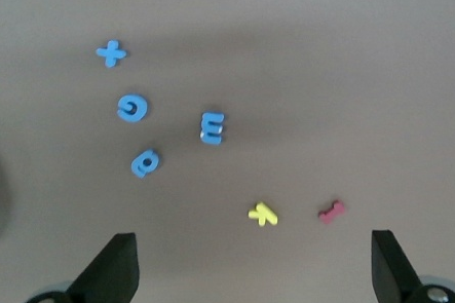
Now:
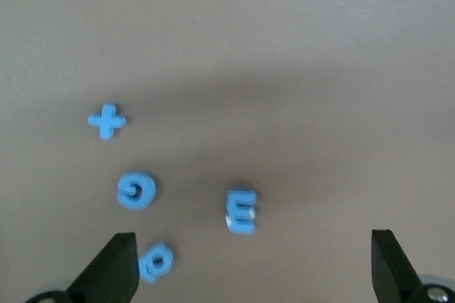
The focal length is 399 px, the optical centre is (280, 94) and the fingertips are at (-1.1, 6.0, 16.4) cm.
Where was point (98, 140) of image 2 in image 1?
[103, 67]
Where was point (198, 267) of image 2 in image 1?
[177, 168]
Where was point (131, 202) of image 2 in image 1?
[128, 116]
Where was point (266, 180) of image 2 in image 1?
[242, 108]
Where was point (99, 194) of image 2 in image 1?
[101, 109]
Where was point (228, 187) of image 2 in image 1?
[206, 110]
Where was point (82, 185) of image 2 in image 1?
[89, 101]
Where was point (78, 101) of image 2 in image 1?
[88, 36]
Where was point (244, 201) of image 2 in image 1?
[216, 120]
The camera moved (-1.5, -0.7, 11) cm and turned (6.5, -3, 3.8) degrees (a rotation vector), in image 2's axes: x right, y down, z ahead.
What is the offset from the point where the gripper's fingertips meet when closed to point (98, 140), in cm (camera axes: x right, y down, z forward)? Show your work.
In image 1: (103, 67)
Lens distortion: small
Without the rotation = (103, 67) rotated by (-6.5, 3, -3.8) degrees = (128, 123)
Shift in x = 128 - 98 = 30 px
Pixels from centre = 128 - 280 = -152 px
Depth = (focal length · move right - pixels from centre · move ahead) / shift = (399 · (-1.5) - (-152) · 11) / 30 = (-598.5 - (-1672)) / 30 = 1073.5 / 30 = 35.8 cm
Right of the camera ≈ -16.5 cm
Down from the camera ≈ 4.2 cm
Offset = (right, down, depth) - fingertips = (-16.5, 4.2, 35.8) - (-1.1, 6.0, 16.4) = (-15.4, -1.8, 19.4) cm
Would closing now pinch that exact spot? no
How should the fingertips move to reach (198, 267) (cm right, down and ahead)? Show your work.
In image 1: (177, 168)
Lens distortion: small
Without the rotation = (177, 168) rotated by (-6.5, 3, -3.8) degrees = (203, 221)
Shift in y = 221 - 267 = -46 px
Pixels from centre = 221 - 94 = 127 px
Depth = (focal length · move down - pixels from centre · move ahead) / shift = (399 · (-0.7) - 127 · 11) / (-46) = (-279.3 - 1397) / (-46) = -1676.3 / (-46) = 36.4 cm
Right of the camera ≈ -7.5 cm
Down from the camera ≈ 16.0 cm
Offset = (right, down, depth) - fingertips = (-7.5, 16.0, 36.4) - (-1.1, 6.0, 16.4) = (-6.4, 10.0, 20.0) cm
Would closing now pinch that exact spot? no
